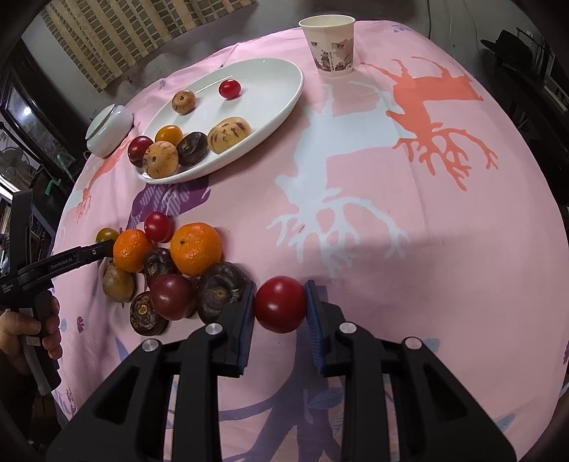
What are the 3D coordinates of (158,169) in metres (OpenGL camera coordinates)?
(-0.131, 0.066, -0.196)

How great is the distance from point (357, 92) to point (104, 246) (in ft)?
1.16

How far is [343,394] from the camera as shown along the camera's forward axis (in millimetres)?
115

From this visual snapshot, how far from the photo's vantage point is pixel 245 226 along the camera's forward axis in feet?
0.61

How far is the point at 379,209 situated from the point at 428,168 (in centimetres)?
6.1

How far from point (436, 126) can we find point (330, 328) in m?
0.21

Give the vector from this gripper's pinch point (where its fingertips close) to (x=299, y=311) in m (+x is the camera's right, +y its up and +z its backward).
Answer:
(0.008, -0.003, 0.025)

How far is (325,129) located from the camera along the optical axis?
200 millimetres

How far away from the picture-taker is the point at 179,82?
39.0 centimetres

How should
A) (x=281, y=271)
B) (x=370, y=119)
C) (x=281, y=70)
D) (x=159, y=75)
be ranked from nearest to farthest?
(x=281, y=271), (x=370, y=119), (x=281, y=70), (x=159, y=75)

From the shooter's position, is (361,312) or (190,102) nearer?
(361,312)

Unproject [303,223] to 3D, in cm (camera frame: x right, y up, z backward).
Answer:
(1.7, 0.7, -17.1)

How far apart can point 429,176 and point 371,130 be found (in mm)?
71

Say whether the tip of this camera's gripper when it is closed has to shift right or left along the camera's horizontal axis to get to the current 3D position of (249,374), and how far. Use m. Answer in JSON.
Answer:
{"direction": "left", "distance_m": 0.026}

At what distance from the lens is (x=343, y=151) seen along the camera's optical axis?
18.2 cm

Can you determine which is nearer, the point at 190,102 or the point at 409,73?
the point at 409,73

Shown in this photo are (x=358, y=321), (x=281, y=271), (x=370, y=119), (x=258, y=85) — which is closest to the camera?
(x=358, y=321)

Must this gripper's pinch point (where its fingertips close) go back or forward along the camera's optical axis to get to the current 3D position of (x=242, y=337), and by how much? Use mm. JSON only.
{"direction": "back", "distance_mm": 54}

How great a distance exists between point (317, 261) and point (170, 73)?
1.18 m

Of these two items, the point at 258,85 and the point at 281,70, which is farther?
the point at 258,85

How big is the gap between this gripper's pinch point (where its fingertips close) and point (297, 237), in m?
0.05

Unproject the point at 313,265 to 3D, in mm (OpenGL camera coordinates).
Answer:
(23, -24, -156)

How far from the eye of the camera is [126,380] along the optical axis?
4.4cm

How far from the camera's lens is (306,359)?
0.435 feet

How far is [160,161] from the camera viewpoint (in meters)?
0.19

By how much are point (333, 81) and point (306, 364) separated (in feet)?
1.02

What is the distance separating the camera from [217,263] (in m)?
0.16
